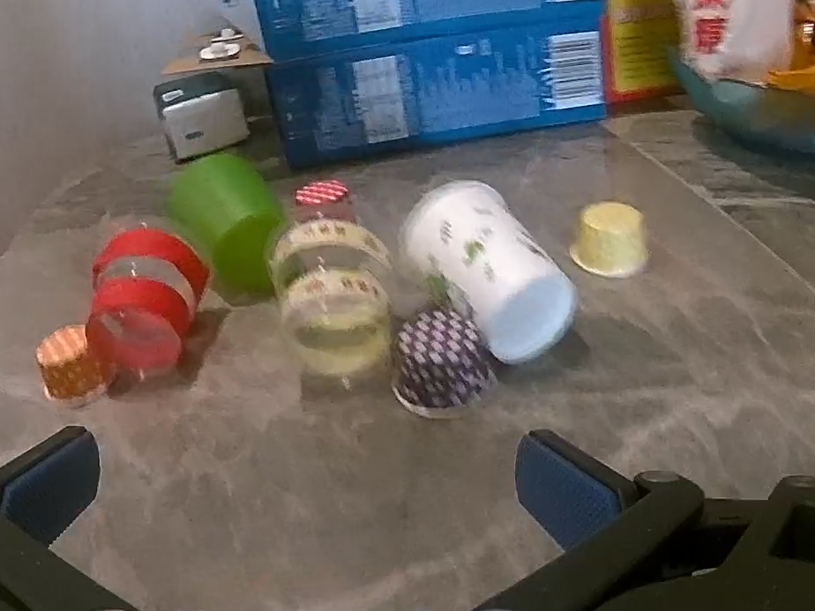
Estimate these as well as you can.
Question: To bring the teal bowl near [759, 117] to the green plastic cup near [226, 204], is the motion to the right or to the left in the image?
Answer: Left

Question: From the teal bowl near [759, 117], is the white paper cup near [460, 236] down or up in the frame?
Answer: Down

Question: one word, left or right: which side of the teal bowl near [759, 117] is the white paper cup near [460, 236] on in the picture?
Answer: Left

